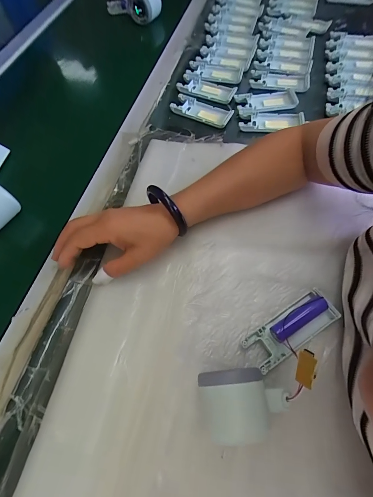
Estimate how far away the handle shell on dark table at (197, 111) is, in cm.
45.5
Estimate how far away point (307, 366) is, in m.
0.215
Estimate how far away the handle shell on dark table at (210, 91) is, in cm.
48.2
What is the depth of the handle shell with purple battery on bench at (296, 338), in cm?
28.1
